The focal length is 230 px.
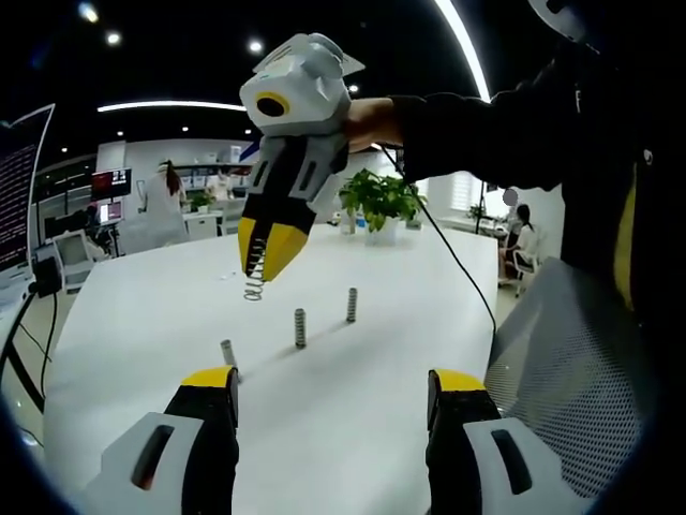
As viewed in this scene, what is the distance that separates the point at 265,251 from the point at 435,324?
0.318 m

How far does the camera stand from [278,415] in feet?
0.610

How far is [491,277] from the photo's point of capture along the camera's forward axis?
618 mm

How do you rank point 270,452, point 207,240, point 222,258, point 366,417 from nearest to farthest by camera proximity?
point 270,452 → point 366,417 → point 222,258 → point 207,240

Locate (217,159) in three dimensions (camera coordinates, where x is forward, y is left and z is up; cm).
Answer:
(466.3, 302.6, 269.6)

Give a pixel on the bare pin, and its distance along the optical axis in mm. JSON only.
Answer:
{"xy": [227, 355], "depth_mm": 205}

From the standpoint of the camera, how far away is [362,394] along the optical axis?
222mm

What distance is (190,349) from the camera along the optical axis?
0.261 meters

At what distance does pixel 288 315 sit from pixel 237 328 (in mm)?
93

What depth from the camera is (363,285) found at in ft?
1.745

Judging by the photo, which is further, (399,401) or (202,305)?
(202,305)

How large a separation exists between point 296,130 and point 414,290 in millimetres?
443

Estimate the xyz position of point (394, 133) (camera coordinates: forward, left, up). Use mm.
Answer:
(216, -64, 148)

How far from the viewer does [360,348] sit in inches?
11.98

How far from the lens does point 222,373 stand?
0.092 m

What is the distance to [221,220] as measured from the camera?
2842mm

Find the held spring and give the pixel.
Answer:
(254, 277)

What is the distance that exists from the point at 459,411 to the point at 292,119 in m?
0.203

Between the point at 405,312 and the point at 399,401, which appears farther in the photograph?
the point at 405,312
